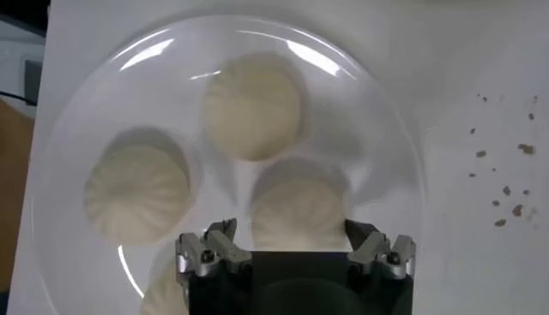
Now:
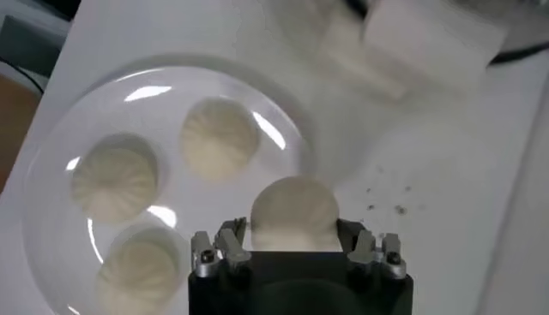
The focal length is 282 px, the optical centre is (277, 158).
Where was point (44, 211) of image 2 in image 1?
[64, 242]
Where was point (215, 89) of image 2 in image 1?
[238, 41]
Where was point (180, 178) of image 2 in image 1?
[217, 170]
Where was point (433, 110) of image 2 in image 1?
out of view
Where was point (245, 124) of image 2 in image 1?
[287, 78]
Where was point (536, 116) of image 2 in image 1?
out of view
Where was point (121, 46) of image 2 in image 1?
[112, 21]
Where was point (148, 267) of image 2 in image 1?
hidden
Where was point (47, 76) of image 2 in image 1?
hidden
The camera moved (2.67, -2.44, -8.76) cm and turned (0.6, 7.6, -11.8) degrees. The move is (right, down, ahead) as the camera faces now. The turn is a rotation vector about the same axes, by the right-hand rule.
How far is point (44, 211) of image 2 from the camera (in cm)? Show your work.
In image 1: (64, 242)
Lens distortion: small
With the camera's turn undone = (64, 242) rotated by (-0.6, -7.6, 11.8) degrees = (-18, 201)
Disparity in x = -18 - 44 = -62 px
Pixels from centre = -18 - 277 = -295 px
Depth = (focal length * move right - pixels from centre * move ahead) / disparity = (282 * 2.67 - (-295) * (-8.76)) / (-62) = (752.94 - 2584.2) / (-62) = -1831.26 / (-62) = 29.5 cm
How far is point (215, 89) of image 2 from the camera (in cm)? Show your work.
In image 1: (238, 41)
Lens distortion: small
With the camera's turn undone = (238, 41) rotated by (-0.6, -7.6, 11.8) degrees = (225, 32)
Disparity in y = 32 - 89 = -57 px
Pixels from centre = 32 - 158 = -126 px
Depth = (focal length * move down - pixels from centre * move ahead) / disparity = (282 * (-2.44) - (-126) * (-8.76)) / (-57) = (-688.08 - 1103.76) / (-57) = -1791.84 / (-57) = 31.4 cm
